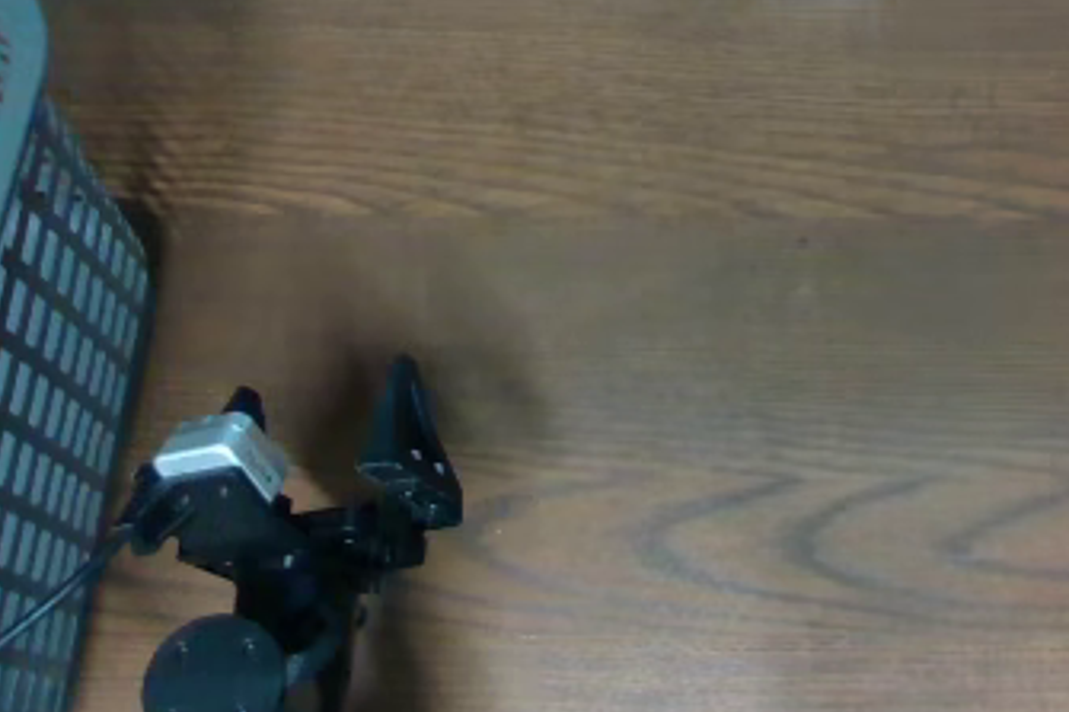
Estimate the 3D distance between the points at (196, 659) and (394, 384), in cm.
17.3
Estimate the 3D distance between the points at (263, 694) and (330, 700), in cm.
8.7
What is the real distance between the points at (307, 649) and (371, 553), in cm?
5.8
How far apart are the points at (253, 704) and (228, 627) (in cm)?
3.4
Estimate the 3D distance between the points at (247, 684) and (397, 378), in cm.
18.1
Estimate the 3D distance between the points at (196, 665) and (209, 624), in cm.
1.7
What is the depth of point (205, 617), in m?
0.598
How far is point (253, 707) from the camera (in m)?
0.582
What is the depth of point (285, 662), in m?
0.593
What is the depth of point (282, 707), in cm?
59.0
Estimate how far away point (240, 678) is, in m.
0.587
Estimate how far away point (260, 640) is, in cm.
59.4
